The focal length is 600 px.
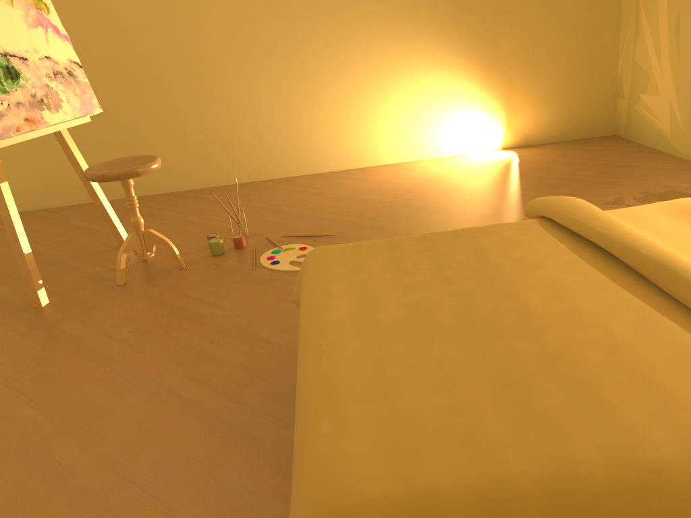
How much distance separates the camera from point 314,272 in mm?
1626

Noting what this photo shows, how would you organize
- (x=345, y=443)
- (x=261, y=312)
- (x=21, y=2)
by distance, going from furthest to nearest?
(x=21, y=2) > (x=261, y=312) > (x=345, y=443)

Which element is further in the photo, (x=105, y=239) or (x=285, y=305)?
(x=105, y=239)

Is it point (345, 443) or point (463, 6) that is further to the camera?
point (463, 6)

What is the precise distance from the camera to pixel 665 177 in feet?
11.3

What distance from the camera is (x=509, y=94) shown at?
14.6 ft

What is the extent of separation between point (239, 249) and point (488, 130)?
92.1 inches

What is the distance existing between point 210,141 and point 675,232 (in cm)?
351

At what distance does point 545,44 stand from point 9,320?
3.84m

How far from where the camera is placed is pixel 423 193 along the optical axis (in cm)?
373

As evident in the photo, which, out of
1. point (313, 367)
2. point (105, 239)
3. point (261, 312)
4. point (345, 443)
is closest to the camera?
point (345, 443)

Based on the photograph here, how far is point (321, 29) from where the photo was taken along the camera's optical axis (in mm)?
4206

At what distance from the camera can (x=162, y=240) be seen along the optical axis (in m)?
2.93

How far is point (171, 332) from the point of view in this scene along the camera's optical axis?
7.67 feet

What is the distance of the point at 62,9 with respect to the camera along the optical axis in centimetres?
406

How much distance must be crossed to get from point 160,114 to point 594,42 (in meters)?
3.20

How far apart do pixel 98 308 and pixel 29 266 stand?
40 centimetres

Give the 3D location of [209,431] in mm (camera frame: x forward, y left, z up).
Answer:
(1716, 390, -494)

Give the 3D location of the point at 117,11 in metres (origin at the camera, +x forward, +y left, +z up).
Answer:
(4.09, 1.56, 1.69)

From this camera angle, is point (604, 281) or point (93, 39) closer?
point (604, 281)

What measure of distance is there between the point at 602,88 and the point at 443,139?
4.04ft

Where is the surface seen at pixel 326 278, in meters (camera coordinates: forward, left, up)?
(1.56, 0.05, -0.05)

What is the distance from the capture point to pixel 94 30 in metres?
4.12
